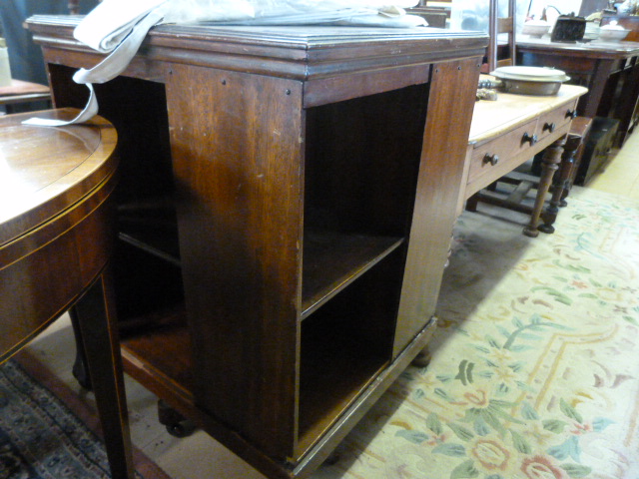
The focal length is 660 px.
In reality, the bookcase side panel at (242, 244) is 0.22 meters wide.
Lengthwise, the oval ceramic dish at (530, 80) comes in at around 0.27 meters.
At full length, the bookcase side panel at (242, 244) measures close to 0.70 meters.
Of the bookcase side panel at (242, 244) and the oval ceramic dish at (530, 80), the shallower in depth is the bookcase side panel.
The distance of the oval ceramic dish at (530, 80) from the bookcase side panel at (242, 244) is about 1.44 meters.
